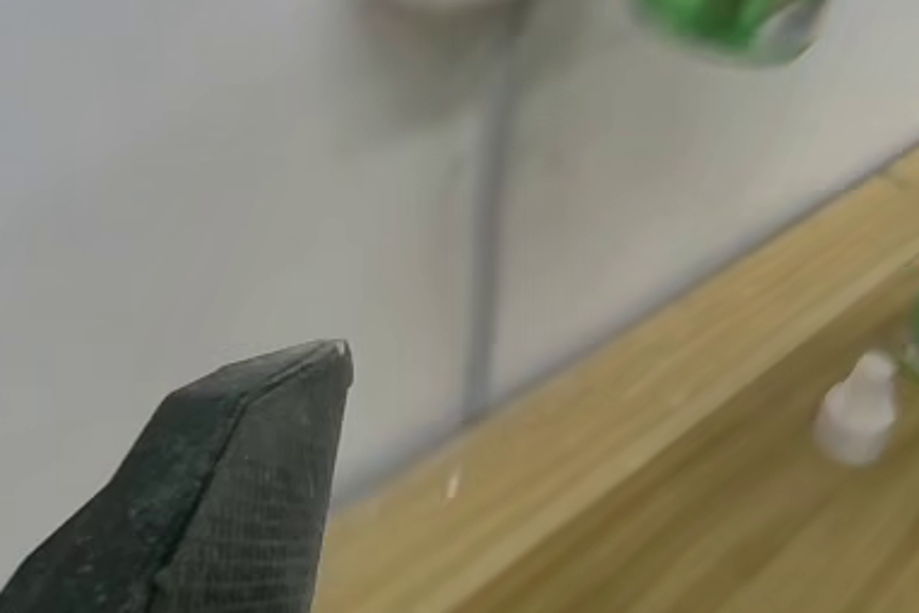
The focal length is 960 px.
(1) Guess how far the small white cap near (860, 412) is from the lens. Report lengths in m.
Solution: 0.358 m
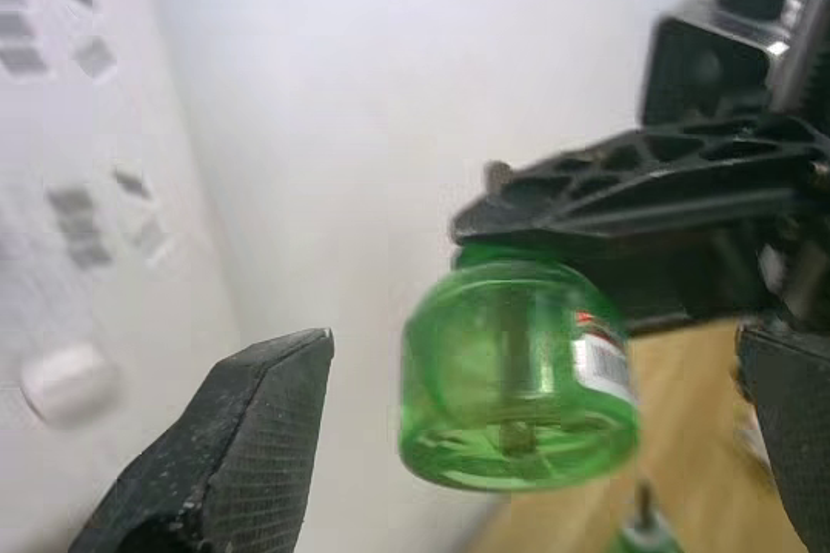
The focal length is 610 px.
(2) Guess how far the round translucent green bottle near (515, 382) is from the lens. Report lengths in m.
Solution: 0.095 m
